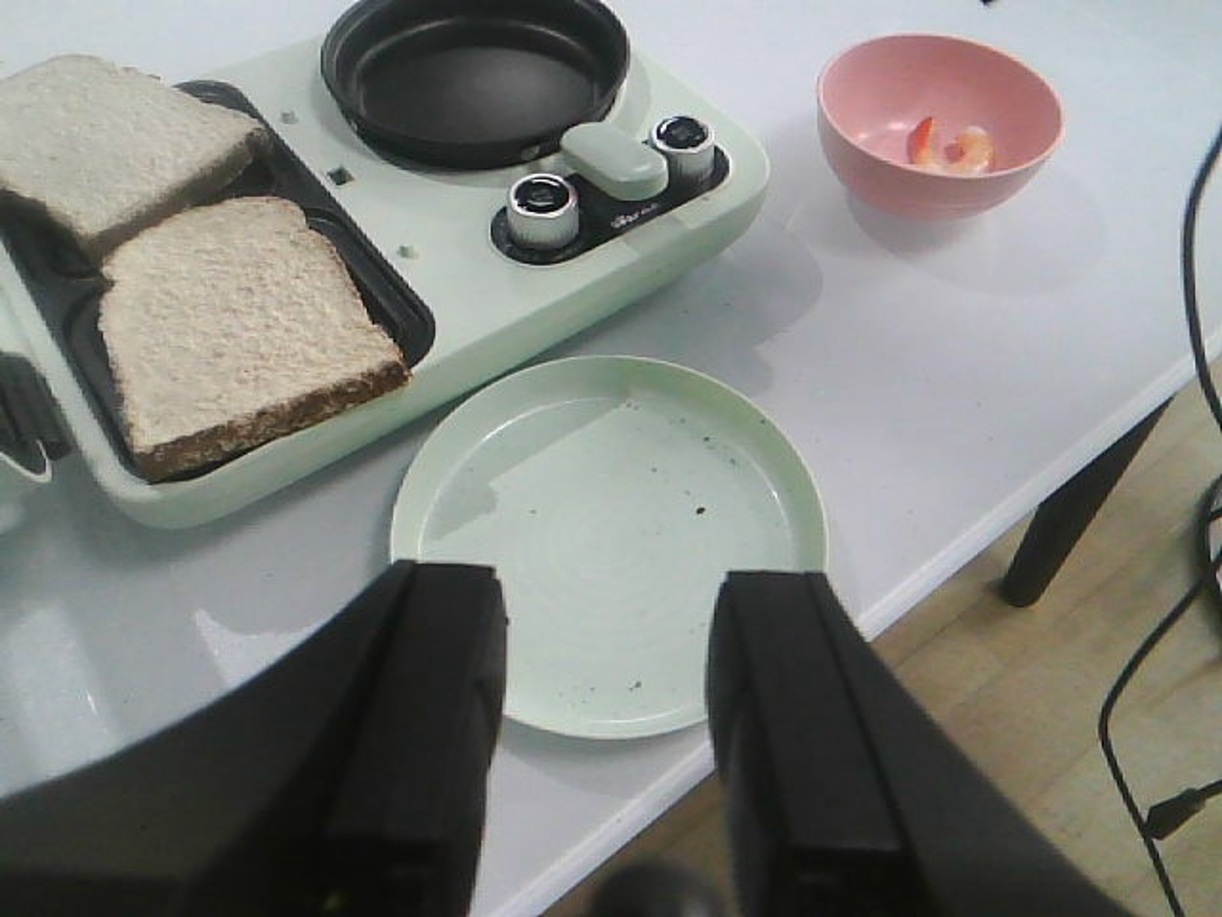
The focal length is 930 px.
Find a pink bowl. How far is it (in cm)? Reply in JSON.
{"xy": [892, 81], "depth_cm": 57.2}
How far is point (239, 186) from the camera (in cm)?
46.7
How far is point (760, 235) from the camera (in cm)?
54.1
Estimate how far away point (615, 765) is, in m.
0.359
